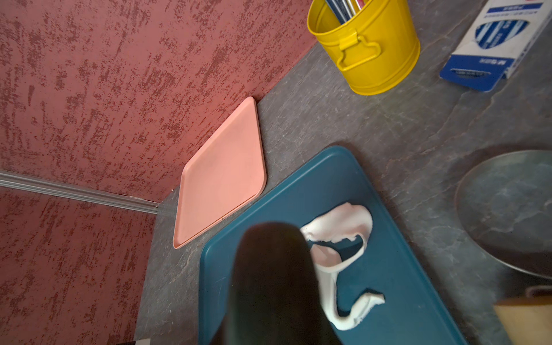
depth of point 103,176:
26.0 in
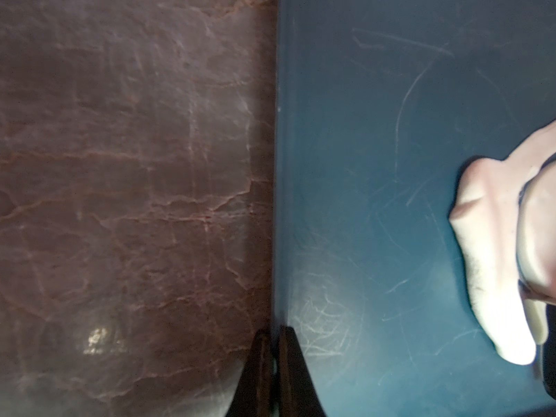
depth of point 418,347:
4.4 in
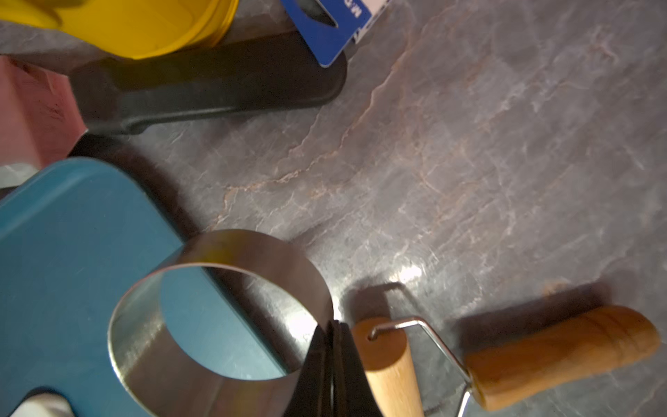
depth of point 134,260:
5.7 in
